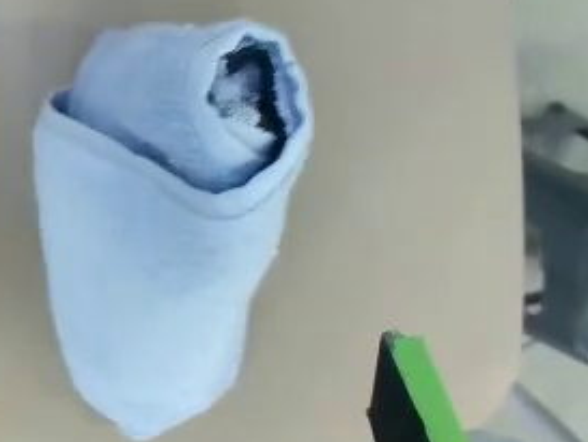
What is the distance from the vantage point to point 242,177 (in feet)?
0.594

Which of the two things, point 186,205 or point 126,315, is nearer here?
point 186,205

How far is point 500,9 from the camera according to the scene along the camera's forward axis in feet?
1.272

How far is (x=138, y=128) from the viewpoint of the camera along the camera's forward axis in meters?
0.210

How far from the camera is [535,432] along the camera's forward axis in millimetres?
920

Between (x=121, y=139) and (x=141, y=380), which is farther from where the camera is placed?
(x=141, y=380)

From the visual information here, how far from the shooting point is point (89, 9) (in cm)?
32.9

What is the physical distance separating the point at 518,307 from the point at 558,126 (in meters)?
1.123

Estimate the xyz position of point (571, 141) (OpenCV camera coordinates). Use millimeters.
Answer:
(564, -148, 1509)

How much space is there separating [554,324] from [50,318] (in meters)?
0.982

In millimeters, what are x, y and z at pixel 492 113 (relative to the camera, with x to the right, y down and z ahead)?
(106, -54, 403)

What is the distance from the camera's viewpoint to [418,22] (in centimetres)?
37.6

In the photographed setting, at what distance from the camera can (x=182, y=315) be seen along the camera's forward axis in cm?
26.3

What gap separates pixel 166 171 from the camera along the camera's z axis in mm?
201

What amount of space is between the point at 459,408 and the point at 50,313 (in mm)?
245

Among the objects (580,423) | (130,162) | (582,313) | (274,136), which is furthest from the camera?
(580,423)

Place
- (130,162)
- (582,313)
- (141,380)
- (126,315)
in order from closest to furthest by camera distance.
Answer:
1. (130,162)
2. (126,315)
3. (141,380)
4. (582,313)

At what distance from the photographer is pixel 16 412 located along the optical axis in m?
0.378

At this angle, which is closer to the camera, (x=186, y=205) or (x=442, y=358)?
(x=186, y=205)

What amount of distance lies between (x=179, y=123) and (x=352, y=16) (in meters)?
0.206

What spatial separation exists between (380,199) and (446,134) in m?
0.048

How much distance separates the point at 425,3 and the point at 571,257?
2.724 feet

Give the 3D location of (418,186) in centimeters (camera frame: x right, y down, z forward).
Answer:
(6.5, -1.7, 40.2)
